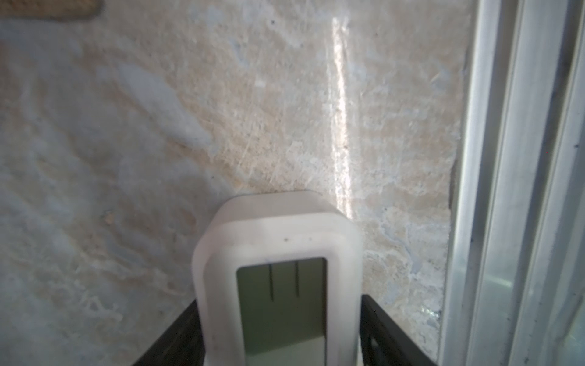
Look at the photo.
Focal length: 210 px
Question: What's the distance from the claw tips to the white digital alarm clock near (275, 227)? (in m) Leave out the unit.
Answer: 0.053

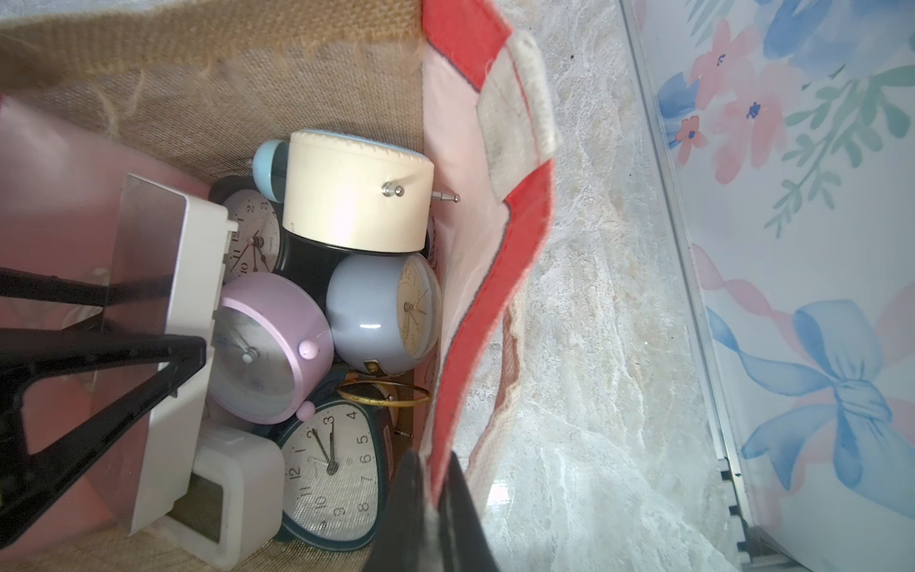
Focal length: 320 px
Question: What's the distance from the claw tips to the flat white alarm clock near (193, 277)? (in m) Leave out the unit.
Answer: 0.141

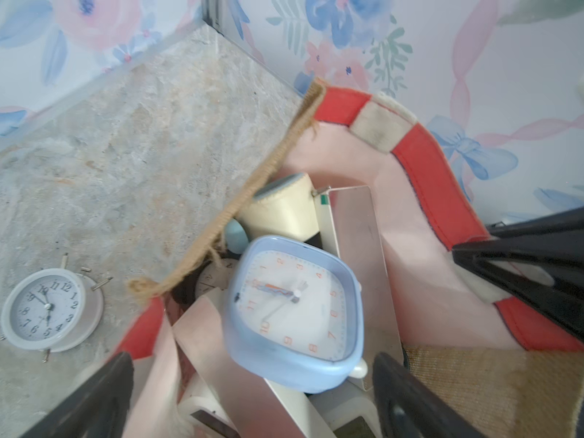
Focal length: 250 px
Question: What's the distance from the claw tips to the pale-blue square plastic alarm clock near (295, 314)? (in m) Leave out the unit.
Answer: 0.078

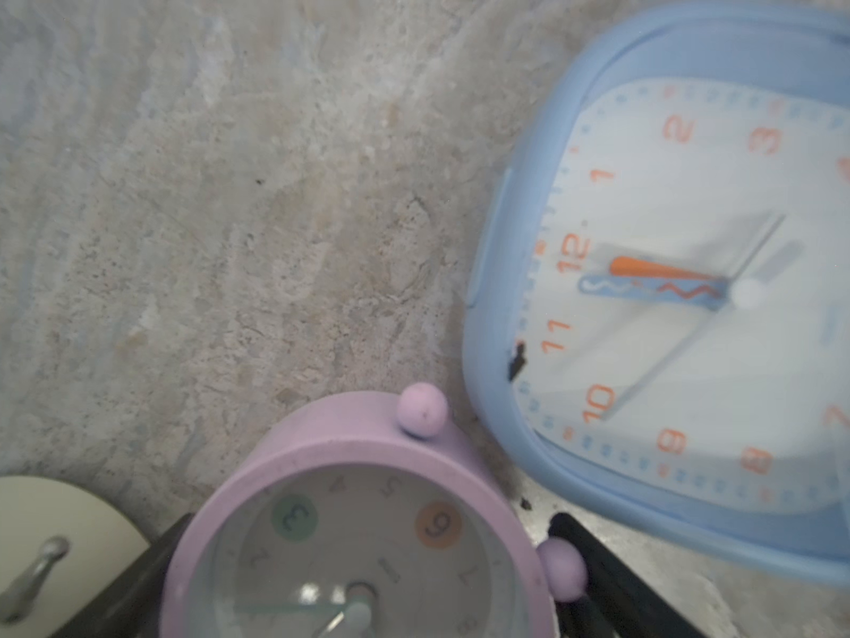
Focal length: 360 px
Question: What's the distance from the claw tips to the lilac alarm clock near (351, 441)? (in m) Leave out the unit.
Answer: 0.039

